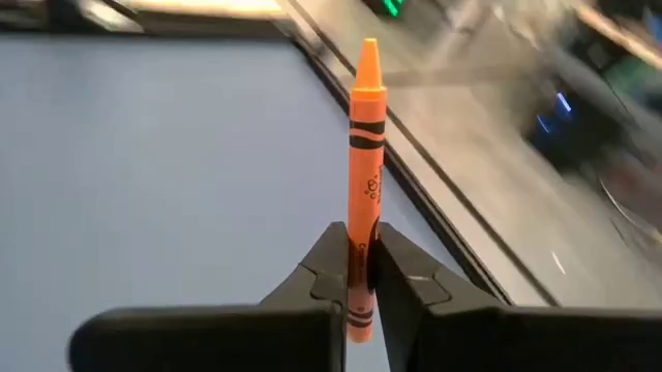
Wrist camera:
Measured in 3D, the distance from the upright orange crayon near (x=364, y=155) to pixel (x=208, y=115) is 1.4 feet.
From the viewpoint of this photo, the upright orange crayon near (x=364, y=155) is 0.3 feet away.
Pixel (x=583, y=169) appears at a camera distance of 8.5 feet.
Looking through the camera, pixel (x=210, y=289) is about 1.0 feet away.
